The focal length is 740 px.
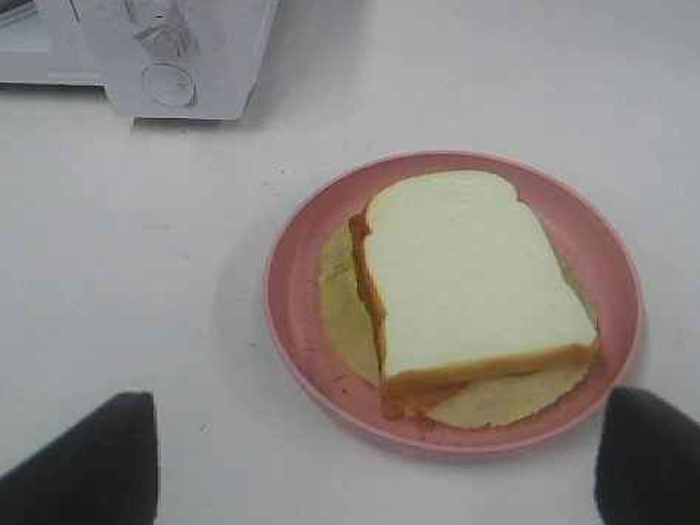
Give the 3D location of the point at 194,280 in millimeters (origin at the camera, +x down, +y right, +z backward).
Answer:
(11, -96, -458)

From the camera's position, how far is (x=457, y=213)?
41.5 centimetres

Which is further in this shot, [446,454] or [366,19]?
[366,19]

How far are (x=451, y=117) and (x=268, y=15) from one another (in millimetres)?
174

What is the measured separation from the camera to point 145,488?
114 mm

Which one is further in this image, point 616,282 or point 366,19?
point 366,19

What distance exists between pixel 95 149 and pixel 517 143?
304 mm

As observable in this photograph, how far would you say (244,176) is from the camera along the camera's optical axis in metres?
0.52

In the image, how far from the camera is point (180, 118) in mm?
557

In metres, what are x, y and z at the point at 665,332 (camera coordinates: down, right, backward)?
(0.040, 0.181, -0.419)

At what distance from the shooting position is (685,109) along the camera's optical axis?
1.783 ft

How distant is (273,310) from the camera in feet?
1.35

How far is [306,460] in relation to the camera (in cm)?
37.9

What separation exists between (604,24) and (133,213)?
41.5 centimetres

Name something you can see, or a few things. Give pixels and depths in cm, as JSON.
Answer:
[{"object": "pink plate", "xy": [297, 297], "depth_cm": 43.4}]

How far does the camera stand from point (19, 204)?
1.666 feet

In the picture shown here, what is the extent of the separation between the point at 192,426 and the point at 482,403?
0.15 metres

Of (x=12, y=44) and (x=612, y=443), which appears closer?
(x=612, y=443)
